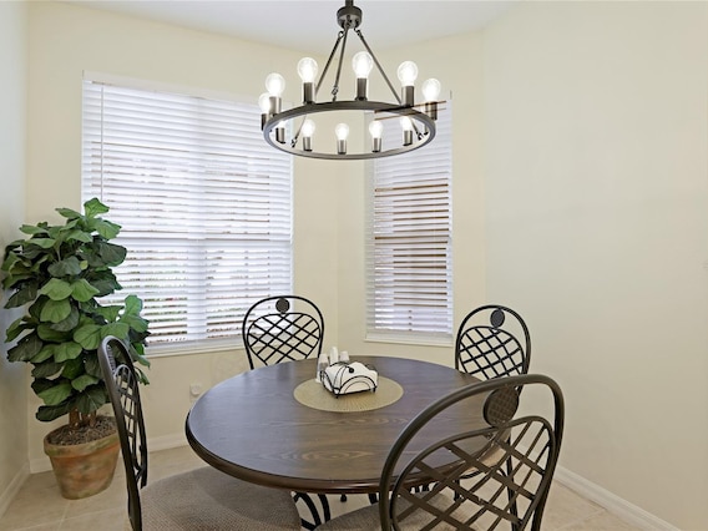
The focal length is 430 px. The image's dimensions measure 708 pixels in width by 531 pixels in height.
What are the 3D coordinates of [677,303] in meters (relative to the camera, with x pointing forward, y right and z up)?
(2.03, 1.53, -0.18)

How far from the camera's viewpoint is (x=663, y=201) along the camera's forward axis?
2.07 metres

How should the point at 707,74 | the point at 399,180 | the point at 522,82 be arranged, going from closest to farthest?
1. the point at 707,74
2. the point at 522,82
3. the point at 399,180

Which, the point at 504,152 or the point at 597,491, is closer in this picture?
the point at 597,491

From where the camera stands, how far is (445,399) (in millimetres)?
941

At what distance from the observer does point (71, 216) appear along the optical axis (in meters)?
2.32

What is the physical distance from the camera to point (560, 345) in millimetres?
2597

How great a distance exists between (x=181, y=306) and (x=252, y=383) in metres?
1.40

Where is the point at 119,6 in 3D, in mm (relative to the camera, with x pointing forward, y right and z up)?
(2808, -1557, 1713)

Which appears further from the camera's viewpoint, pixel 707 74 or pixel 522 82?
pixel 522 82

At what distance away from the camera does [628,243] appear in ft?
7.30

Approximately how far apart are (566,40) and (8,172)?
328 centimetres

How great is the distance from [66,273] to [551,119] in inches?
113

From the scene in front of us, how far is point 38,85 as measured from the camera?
2660mm

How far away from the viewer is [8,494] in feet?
7.53

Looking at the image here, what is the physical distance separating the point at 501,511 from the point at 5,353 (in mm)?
2629

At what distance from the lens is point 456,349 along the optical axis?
8.03ft

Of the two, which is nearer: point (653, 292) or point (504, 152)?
point (653, 292)

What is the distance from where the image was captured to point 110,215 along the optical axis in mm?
2864

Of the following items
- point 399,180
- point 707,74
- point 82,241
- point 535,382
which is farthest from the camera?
point 399,180

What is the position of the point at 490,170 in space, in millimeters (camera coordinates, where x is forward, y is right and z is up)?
(3061, 975, 681)

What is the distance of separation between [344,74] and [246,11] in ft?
3.02

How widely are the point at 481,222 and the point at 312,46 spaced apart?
1.91 meters
